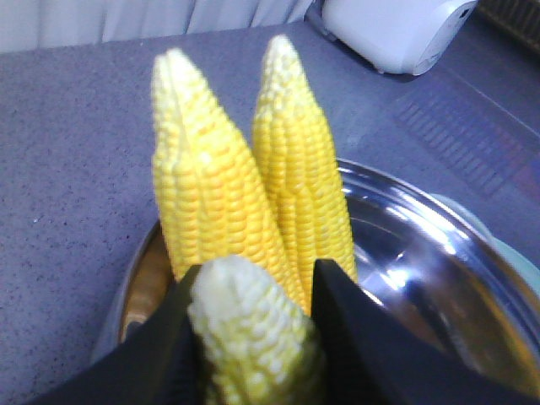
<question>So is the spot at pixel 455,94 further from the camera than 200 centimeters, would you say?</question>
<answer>No.</answer>
